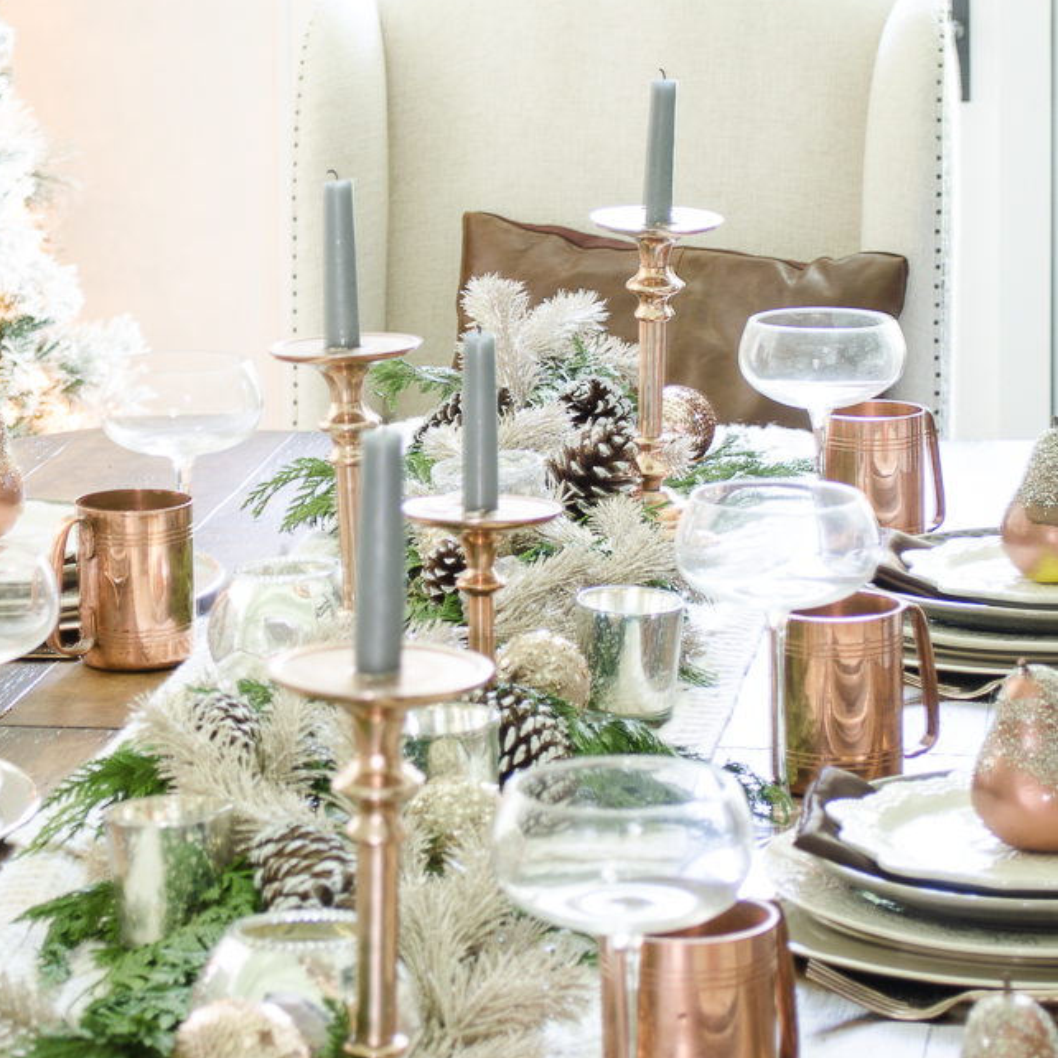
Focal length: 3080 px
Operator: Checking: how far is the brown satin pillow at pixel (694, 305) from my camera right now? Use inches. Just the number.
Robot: 132.2
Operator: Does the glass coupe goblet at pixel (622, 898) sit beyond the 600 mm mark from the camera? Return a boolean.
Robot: True
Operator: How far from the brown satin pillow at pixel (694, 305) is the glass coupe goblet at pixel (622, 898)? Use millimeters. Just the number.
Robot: 2192
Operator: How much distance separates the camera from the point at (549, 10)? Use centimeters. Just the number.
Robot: 363.2
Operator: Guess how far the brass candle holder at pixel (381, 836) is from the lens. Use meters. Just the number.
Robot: 1.157
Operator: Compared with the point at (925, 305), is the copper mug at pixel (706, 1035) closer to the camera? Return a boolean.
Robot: True
